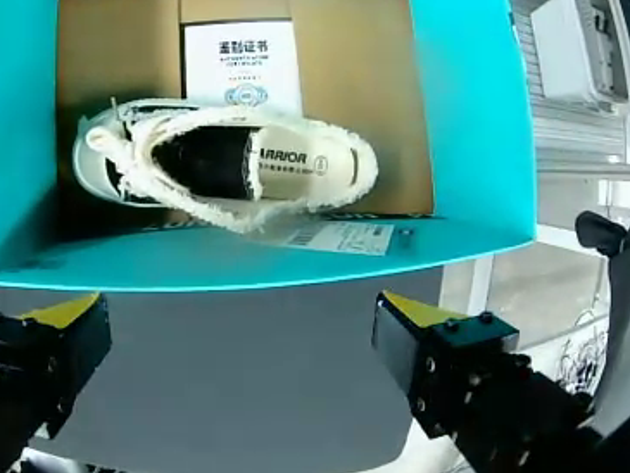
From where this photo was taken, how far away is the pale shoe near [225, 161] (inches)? 10.6 in
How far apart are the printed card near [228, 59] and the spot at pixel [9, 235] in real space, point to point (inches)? 10.1 in
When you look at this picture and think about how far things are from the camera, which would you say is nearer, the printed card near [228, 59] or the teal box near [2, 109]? the teal box
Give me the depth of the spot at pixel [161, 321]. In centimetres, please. 34.7 cm
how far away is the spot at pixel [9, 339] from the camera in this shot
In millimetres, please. 58 mm
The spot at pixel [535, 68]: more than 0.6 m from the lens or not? yes
